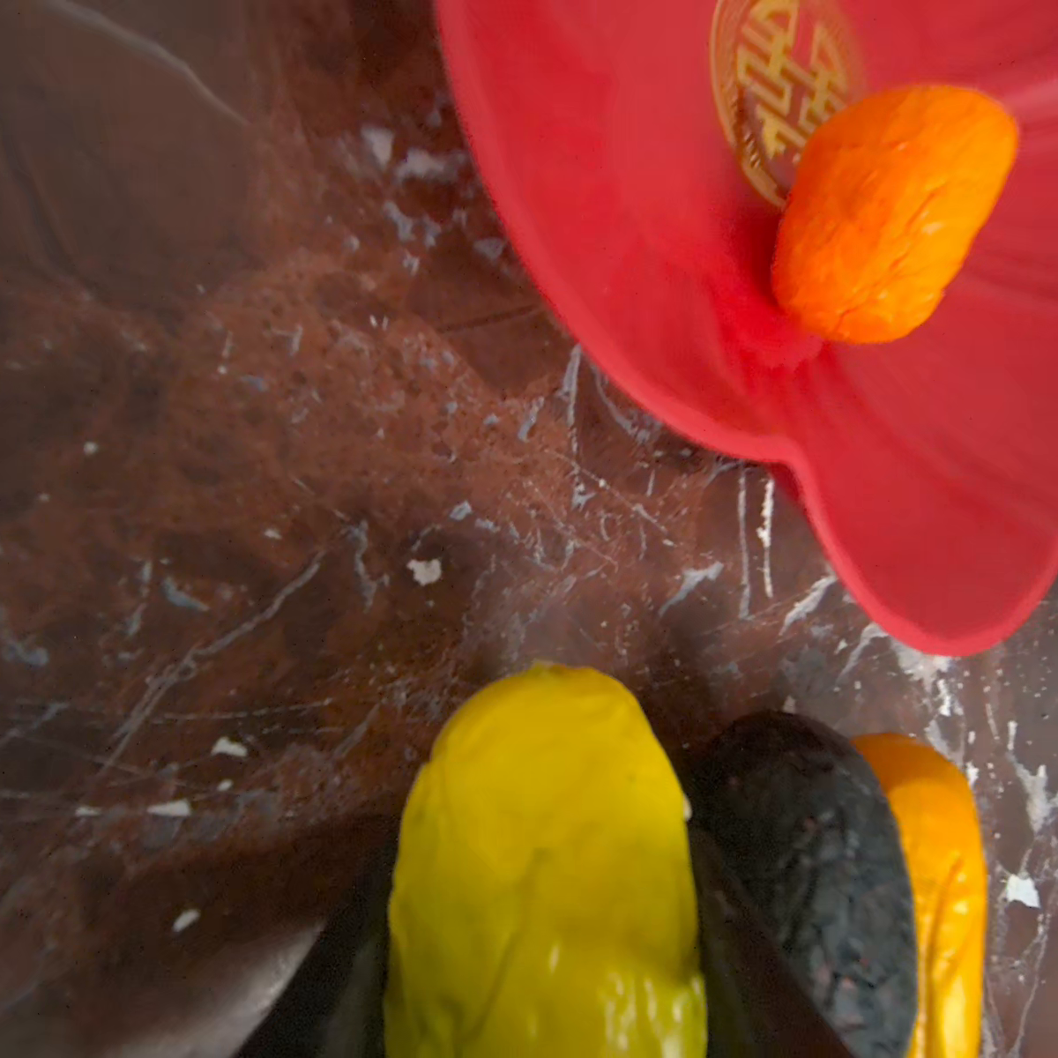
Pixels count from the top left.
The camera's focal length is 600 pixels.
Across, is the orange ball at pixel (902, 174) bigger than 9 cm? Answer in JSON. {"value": false}
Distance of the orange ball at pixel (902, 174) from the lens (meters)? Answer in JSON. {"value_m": 0.114}
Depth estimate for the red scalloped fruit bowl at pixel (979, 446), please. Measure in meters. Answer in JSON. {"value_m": 0.157}
